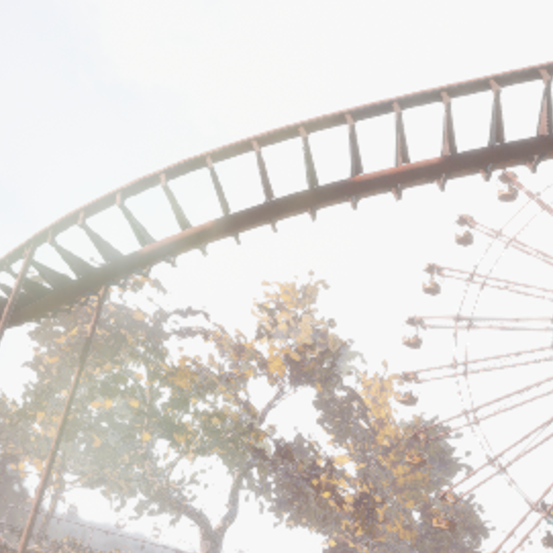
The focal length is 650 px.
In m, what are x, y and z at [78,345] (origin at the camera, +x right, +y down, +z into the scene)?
(-16.08, 5.51, 50.86)

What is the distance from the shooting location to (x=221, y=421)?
58035mm

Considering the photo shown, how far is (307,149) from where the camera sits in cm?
1283

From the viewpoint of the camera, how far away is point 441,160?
520 inches

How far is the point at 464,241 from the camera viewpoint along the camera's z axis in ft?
214

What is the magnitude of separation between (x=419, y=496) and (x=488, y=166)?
7308 cm

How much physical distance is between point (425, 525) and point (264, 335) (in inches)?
1113

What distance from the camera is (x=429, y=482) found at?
81434mm

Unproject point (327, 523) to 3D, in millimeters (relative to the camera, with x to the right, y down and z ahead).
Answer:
(5100, 27642, 76601)

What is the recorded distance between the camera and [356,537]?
83.0m

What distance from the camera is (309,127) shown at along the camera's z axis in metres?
12.9

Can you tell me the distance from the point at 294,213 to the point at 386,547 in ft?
251

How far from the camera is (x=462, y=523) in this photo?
8378cm

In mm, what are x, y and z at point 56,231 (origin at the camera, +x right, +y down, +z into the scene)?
(-4802, -986, 13520)

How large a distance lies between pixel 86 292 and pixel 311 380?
54485 millimetres

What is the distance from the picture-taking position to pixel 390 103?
13.0 meters
